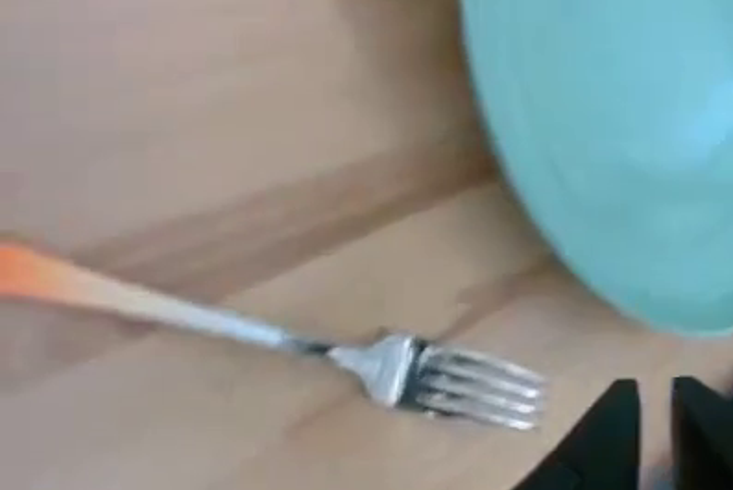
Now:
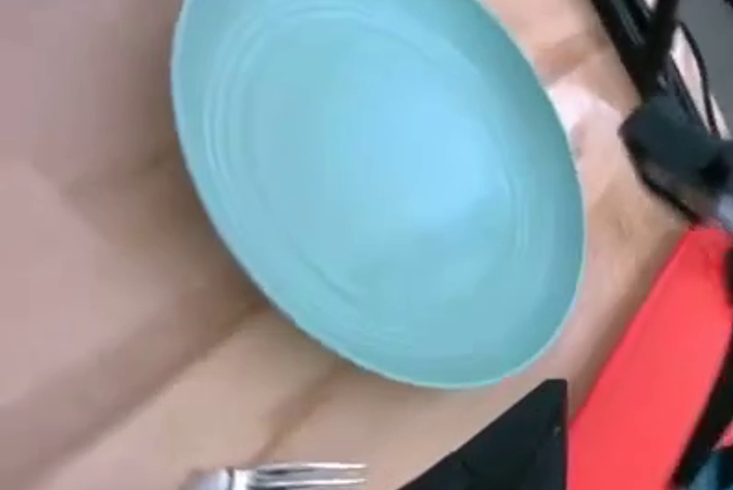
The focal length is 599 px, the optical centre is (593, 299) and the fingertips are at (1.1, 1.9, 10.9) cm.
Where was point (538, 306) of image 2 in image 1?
out of view
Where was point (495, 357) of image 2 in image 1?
[703, 311]
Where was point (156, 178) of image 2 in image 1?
[424, 7]
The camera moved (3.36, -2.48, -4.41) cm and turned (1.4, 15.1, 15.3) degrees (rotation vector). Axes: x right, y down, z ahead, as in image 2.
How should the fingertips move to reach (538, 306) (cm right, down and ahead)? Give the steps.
Same point in image 1: out of view, so can't triangulate
Estimated depth ≈ 36.5 cm
Right of the camera = (x − centre x) × depth / focal length = (538 − 593) × 36.5 / 599 = -3.4 cm
Down from the camera = (y − centre y) × depth / focal length = (306 − 299) × 36.5 / 599 = 0.4 cm
Offset = (right, down, depth) − fingertips = (-3.4, 0.4, 36.5) − (1.1, 1.9, 10.9) = (-4.5, -1.5, 25.6) cm
Would the fingertips close on that exact spot? no
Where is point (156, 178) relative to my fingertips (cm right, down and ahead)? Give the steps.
Same point in image 1: (424, 7)
Lens distortion: small
Corrected for the turn = (424, 7) rotated by (-1.4, -15.1, -15.3) degrees = (157, 70)
Disparity in y = 70 − 178 = -108 px
Pixels from centre = 70 − 299 = -229 px
Depth = (focal length × move down − pixels from centre × move ahead) / disparity = (599 × (-2.48) − (-229) × (-4.41)) / (-108) = (-1485.52 − 1009.89) / (-108) = -2495.41 / (-108) = 23.1 cm
Right of the camera ≈ -17.1 cm
Down from the camera ≈ -4.7 cm
Offset = (right, down, depth) − fingertips = (-17.1, -4.7, 23.1) − (1.1, 1.9, 10.9) = (-18.2, -6.6, 12.2) cm
Would the fingertips close on that exact spot? no
